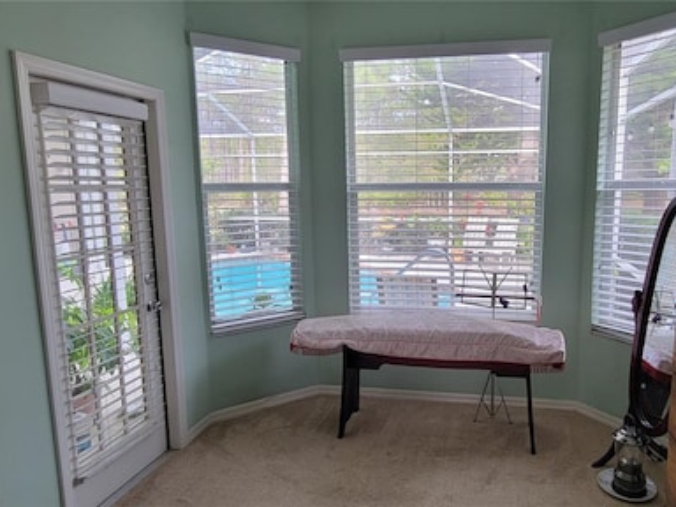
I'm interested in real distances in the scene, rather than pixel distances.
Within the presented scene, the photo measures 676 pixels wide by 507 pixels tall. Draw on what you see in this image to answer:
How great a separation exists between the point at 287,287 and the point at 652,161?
7.93 feet

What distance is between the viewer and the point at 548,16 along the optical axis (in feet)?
9.35

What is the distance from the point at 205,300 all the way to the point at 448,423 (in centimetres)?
170

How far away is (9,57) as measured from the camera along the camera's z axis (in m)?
2.03

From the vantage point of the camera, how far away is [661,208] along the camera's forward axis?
8.27 feet

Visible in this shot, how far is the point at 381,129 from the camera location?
3.31 metres

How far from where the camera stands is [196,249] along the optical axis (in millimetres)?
3135

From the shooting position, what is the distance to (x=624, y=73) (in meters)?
2.66

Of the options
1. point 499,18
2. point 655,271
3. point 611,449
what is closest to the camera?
point 655,271

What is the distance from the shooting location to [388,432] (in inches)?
119

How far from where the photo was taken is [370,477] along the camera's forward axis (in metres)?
2.57

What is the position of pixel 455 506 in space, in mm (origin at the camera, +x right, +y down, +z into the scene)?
(561, 1196, 2287)

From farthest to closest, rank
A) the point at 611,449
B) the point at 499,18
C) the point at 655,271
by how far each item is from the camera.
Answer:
the point at 499,18 > the point at 611,449 > the point at 655,271

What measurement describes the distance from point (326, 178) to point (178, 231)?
1011mm

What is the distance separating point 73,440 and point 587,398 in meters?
2.83

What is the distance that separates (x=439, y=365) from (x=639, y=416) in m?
1.04

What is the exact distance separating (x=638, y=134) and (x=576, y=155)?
37 cm

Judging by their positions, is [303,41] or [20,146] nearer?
[20,146]

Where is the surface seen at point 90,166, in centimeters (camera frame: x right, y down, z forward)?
(-107, -39, 241)

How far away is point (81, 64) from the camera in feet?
7.64

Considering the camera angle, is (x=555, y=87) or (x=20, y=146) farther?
(x=555, y=87)

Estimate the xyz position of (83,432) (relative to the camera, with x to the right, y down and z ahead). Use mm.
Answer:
(-1111, 800, 2433)
